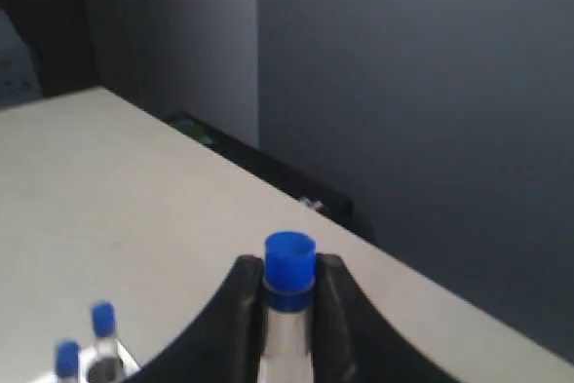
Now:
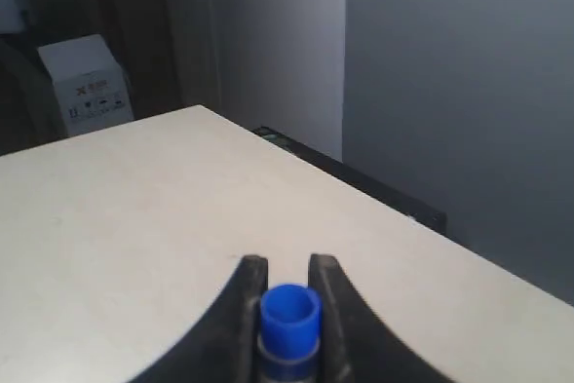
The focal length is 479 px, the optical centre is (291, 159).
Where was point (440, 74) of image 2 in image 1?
[346, 64]
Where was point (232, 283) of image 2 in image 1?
on the gripper
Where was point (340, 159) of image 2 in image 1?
[256, 145]
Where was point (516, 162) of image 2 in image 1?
[411, 149]
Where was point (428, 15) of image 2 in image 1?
[333, 5]
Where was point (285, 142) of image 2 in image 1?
[201, 130]
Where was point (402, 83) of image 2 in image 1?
[312, 71]
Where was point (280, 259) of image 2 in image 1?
[166, 246]
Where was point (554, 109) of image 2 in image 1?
[443, 100]
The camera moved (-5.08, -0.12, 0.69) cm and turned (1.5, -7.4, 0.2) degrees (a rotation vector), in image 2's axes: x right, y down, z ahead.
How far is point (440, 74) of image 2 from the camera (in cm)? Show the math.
In image 1: (346, 64)
Lens distortion: small
With the camera's turn undone = (346, 64) rotated by (-1.5, 7.4, -0.2) degrees = (409, 75)
Disparity in x = 409 - 440 = -31 px
Pixels from centre = 409 - 291 = 118 px
Depth = (focal length × move right - pixels from centre × move ahead) / disparity = (479 × (-5.08) - 118 × 0.69) / (-31) = (-2433.32 - 81.42) / (-31) = -2514.74 / (-31) = 81.1 cm
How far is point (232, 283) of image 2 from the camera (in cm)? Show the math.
In image 1: it moves with the camera, so can't triangulate
Depth ≈ 9.9 cm
